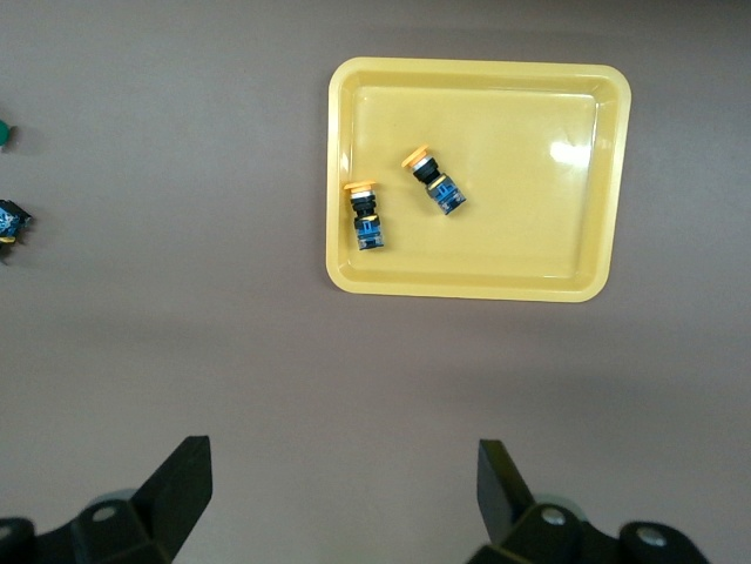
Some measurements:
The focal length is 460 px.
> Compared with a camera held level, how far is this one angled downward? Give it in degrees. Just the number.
80
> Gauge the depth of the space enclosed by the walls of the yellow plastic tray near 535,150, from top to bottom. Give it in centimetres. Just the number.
2
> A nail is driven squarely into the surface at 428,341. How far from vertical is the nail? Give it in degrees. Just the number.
0
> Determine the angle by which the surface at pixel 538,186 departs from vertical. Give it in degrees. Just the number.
89
